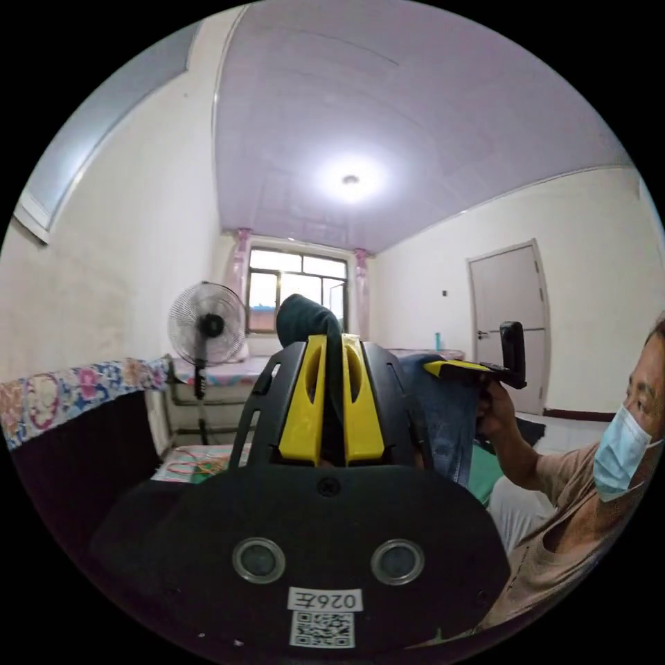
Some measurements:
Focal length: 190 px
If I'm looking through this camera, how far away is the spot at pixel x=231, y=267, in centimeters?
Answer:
Around 284.0 centimeters.
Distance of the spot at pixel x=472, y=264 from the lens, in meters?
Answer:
Around 2.233 meters.
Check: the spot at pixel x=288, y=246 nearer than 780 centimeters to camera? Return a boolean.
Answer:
True
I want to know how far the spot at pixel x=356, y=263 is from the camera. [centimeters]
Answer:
Around 376.4 centimeters.
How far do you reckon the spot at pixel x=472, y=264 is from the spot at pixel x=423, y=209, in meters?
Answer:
Around 1.128 meters.
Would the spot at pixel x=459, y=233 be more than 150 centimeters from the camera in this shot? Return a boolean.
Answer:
True
